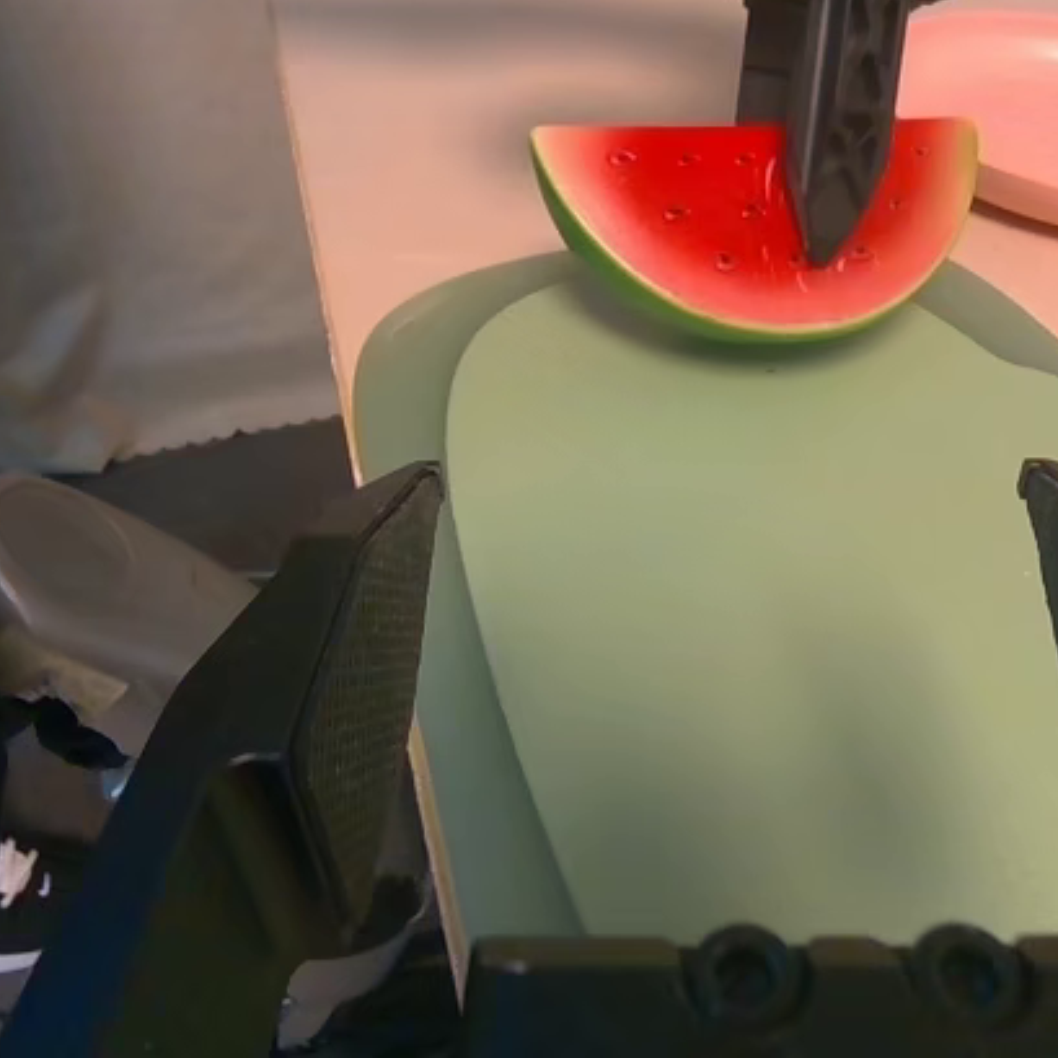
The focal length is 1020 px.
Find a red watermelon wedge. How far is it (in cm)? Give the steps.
Pixel: (676, 210)
Edge pixels: (754, 128), (759, 340)
Span in pixels = √((759 - 754)² + (340 - 128)²) = 212 px
Real span ≈ 6.2 cm
Distance from the camera = focal length × real span / span in pixels = 1020 × 6.2 / 212 = 29.8 cm
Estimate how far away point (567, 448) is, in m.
0.275
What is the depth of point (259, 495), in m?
1.095
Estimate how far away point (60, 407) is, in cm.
104.2
